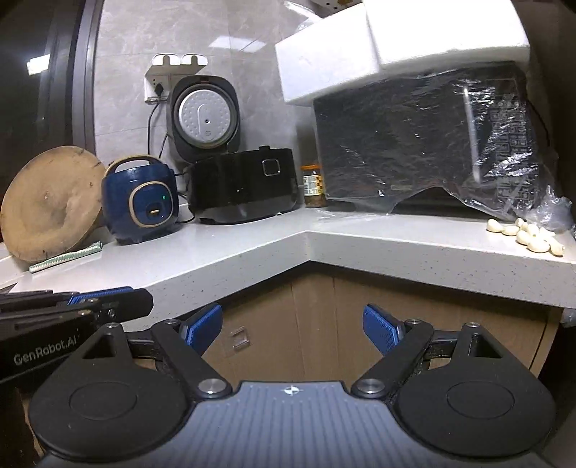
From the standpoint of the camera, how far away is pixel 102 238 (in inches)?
28.58

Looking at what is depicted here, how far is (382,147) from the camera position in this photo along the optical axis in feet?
1.674

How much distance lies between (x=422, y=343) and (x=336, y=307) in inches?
17.20

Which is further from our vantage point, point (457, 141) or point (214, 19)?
point (214, 19)

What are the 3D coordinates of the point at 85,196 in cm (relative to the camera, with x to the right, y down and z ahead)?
(-61.6, -14.5, 62.5)

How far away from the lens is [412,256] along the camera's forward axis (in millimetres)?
347

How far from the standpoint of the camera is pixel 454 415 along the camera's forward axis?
4.2 centimetres

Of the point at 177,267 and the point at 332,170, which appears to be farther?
the point at 332,170

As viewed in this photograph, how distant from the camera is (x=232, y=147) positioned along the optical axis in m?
0.943

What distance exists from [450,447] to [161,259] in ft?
1.513

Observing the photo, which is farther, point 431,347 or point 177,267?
point 177,267

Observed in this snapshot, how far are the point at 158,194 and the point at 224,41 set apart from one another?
2.763ft

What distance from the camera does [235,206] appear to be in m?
0.655

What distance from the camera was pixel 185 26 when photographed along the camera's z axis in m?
0.800

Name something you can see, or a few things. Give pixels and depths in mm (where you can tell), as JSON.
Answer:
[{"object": "jar", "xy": [313, 187], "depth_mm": 750}, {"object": "round wooden board", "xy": [50, 205]}, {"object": "countertop", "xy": [252, 248], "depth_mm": 412}, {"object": "blue rice cooker", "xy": [140, 202], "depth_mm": 590}]

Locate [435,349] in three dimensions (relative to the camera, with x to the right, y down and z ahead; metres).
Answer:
(0.046, 0.033, 0.074)

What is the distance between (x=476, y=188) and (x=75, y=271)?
0.765m

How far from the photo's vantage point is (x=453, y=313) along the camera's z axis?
1.073ft
